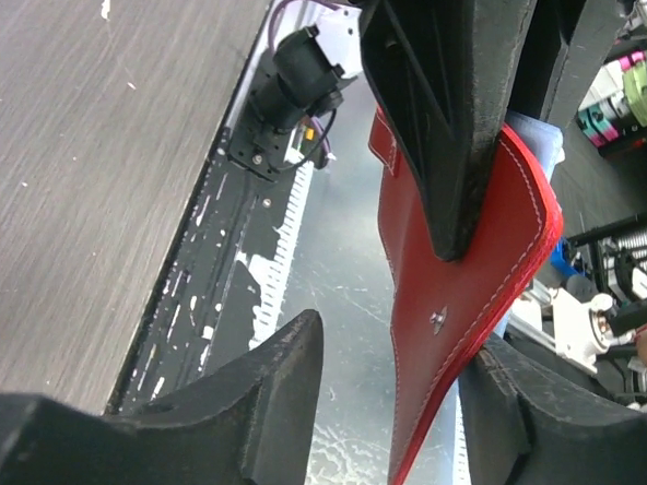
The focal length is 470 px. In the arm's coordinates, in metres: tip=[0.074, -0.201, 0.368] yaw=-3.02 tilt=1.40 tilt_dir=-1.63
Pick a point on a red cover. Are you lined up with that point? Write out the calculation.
Red cover: at (467, 291)
Spot straight below the gripper: (386, 320)
Error right in the picture ≈ 0.001 m
Error up in the picture ≈ 0.001 m
Picture right, in the arm's axes = (cos(yaw), sin(yaw)) = (cos(-3.02), sin(-3.02)) = (-0.993, -0.121)
Picture up, in the arm's axes = (-sin(yaw), cos(yaw)) = (0.121, -0.993)
Move = error right × picture right + error up × picture up = 0.001 × (-0.993, -0.121) + 0.001 × (0.121, -0.993) = (-0.001, -0.001) m
Goal = tip + move = (0.074, -0.201) + (-0.001, -0.001) = (0.073, -0.202) m
Distance to move = √((-0.001)² + (-0.001)²) = 0.001 m
Lined up (within 0.02 m)? 0.001 < 0.02, so yes
